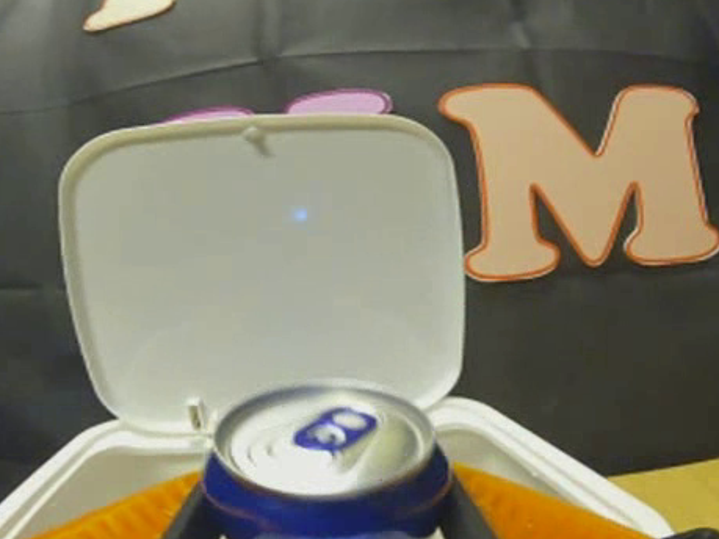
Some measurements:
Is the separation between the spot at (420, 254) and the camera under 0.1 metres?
nope
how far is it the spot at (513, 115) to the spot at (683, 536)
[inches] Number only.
22.1
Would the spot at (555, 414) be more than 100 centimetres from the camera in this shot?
nope
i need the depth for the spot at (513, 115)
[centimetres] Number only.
55.0
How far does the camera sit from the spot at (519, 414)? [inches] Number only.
22.9
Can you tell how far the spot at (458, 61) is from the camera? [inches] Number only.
22.2
